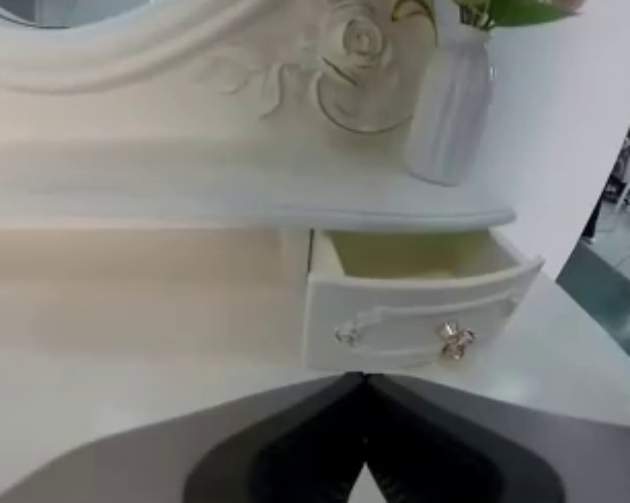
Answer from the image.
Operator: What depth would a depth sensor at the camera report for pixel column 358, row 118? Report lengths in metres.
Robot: 0.27 meters
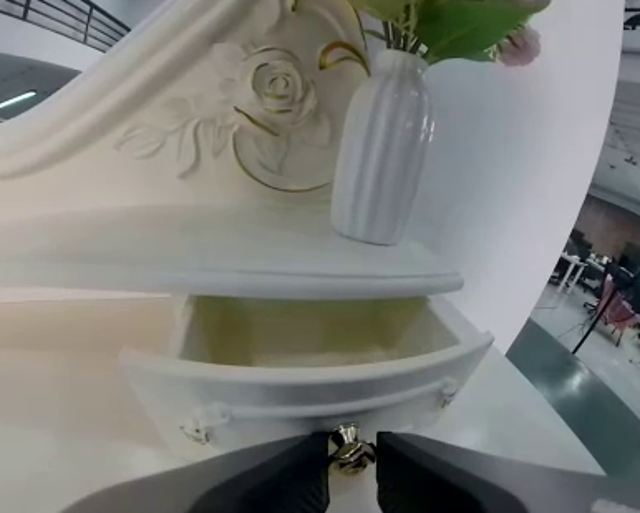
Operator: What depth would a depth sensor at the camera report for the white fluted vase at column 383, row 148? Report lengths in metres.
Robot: 0.15 meters
